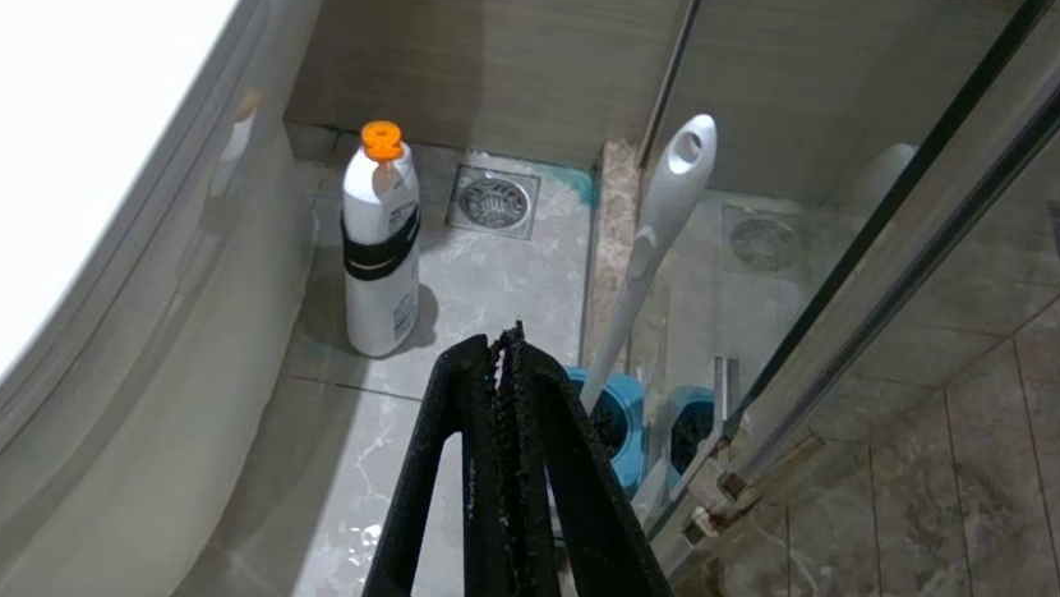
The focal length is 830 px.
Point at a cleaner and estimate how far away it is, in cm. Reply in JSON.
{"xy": [378, 182], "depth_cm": 64.6}
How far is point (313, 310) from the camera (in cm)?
87.8
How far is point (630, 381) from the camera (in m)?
0.64
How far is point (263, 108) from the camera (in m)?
0.50
